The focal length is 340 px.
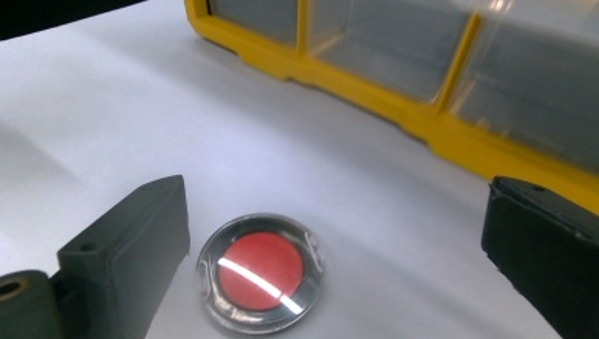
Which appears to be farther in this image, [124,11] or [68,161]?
[124,11]

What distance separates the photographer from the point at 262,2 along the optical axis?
28.0cm

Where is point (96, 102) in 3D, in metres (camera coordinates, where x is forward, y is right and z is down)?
(0.263, -0.158, -0.052)

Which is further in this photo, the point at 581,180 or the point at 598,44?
the point at 581,180

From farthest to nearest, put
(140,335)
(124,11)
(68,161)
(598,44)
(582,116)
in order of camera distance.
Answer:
(124,11), (68,161), (582,116), (598,44), (140,335)

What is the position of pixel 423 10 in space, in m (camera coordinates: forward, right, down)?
(0.200, 0.075, -0.096)

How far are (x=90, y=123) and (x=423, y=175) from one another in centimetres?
23.8

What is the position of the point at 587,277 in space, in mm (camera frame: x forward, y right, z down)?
(65, 57, 21)

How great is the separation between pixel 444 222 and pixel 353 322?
83mm

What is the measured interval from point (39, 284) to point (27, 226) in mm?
166

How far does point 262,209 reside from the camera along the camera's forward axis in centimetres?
19.6

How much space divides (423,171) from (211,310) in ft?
0.507

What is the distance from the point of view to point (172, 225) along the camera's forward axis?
85mm

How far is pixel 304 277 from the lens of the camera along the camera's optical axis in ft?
0.522

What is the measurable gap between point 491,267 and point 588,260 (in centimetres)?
12.3

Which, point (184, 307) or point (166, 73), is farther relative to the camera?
point (166, 73)

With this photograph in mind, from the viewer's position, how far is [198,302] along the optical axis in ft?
0.519

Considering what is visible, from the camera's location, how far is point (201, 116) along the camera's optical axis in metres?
0.256

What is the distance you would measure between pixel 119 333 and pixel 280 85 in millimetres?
248

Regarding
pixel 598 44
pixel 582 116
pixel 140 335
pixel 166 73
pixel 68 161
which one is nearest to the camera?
pixel 140 335

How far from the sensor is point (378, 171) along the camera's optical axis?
22.1 cm

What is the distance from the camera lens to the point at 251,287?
0.512 feet

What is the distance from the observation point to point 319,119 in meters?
0.257
